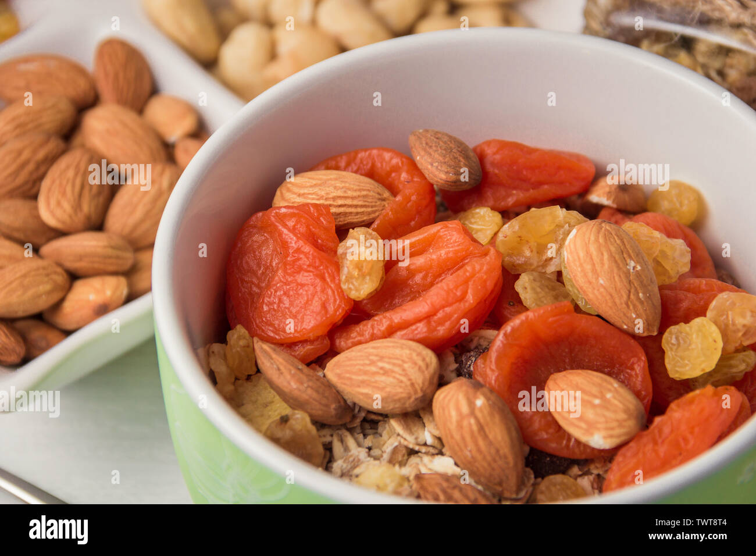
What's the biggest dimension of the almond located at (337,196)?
24 millimetres

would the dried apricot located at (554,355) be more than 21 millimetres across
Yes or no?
yes

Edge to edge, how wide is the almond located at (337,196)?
12 millimetres

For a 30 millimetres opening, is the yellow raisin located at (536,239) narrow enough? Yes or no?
yes

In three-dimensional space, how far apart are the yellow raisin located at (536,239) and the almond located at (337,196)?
43 millimetres

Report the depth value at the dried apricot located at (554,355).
209 millimetres

